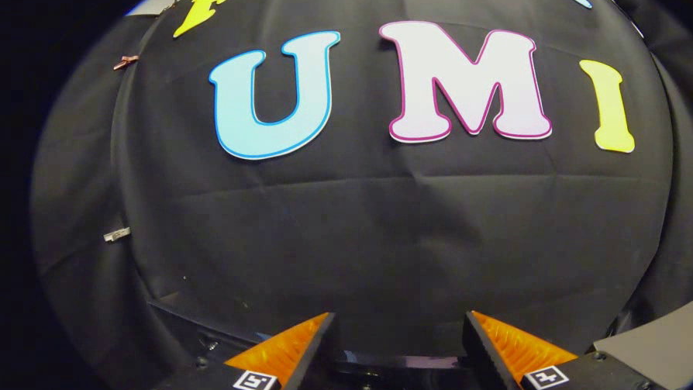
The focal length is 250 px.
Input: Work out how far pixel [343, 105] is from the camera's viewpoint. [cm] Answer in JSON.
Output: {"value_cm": 47.0}
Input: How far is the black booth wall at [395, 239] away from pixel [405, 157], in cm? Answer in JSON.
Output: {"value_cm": 18.7}
